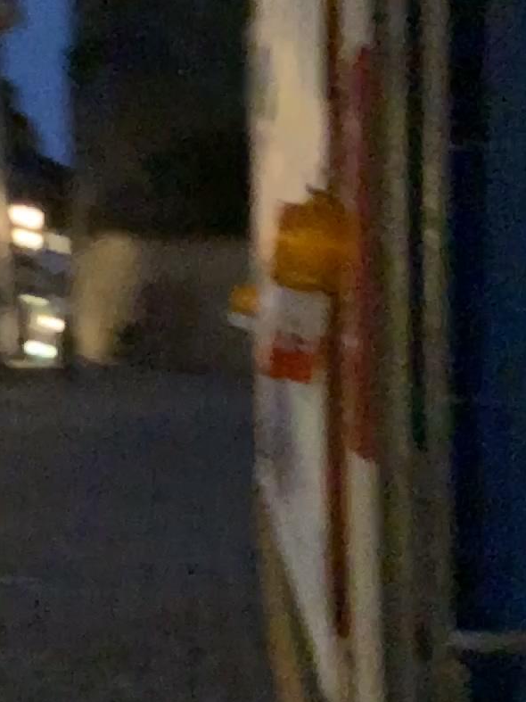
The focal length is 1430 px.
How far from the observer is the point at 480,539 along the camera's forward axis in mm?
1826

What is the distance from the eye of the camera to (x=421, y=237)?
1.78 meters

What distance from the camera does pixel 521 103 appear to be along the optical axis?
5.92ft

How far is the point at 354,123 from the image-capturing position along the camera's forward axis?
176cm

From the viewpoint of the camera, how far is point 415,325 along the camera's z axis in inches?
69.9
